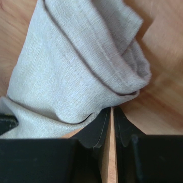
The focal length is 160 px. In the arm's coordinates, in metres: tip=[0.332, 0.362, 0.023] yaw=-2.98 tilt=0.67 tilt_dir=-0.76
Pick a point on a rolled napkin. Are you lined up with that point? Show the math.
Rolled napkin: pixel (77, 64)
Spot straight below the gripper: (113, 107)
Offset right in the picture ≈ -0.017 m
Offset up in the picture ≈ 0.044 m
Picture right, in the arm's axes = (cos(yaw), sin(yaw)) = (cos(-2.98), sin(-2.98)) = (-0.987, -0.161)
Picture up, in the arm's axes = (-sin(yaw), cos(yaw)) = (0.161, -0.987)
Move = offset right × picture right + offset up × picture up = -0.017 × (-0.987, -0.161) + 0.044 × (0.161, -0.987) = (0.024, -0.041) m
New position = tip + move = (0.332, 0.362) + (0.024, -0.041) = (0.356, 0.321) m
Length of the move = √(0.024² + (-0.041)²) = 0.048 m
Lined up (within 0.02 m)? 0.048 ≥ 0.02, so no
